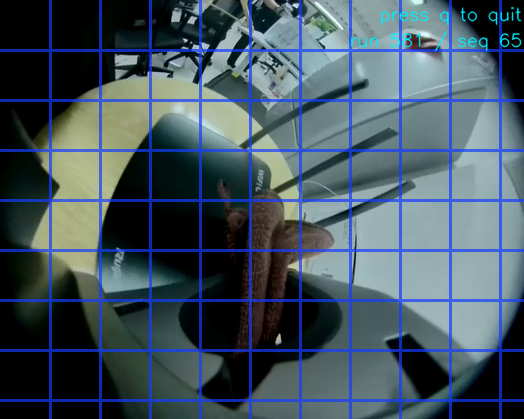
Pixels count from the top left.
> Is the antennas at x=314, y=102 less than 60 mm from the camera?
No.
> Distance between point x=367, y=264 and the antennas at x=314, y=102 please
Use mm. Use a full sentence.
The real-world distance between point x=367, y=264 and the antennas at x=314, y=102 is approximately 511 mm.
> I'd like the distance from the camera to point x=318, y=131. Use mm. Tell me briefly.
Judging by eye, point x=318, y=131 is 383 mm from the camera.
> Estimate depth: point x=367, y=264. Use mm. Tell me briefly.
From the lens, point x=367, y=264 is about 343 mm away.
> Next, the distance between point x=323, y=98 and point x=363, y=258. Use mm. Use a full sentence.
The real-world distance between point x=323, y=98 and point x=363, y=258 is approximately 505 mm.
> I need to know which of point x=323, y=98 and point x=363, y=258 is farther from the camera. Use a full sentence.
Between point x=323, y=98 and point x=363, y=258, the object deeper in the scene is point x=363, y=258.
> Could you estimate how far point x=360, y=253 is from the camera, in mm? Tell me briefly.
Point x=360, y=253 sits 376 mm from the camera.
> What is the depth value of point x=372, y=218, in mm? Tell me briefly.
Point x=372, y=218 appears at a camera distance of 395 mm.
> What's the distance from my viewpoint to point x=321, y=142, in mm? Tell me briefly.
The camera sees point x=321, y=142 at a depth of 426 mm.
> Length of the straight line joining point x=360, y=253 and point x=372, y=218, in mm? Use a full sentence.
Measured point to point, point x=360, y=253 and point x=372, y=218 are 144 mm apart.
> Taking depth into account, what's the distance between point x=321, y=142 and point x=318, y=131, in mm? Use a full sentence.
Measured in 3D, the distance from point x=321, y=142 to point x=318, y=131 is 55 mm.
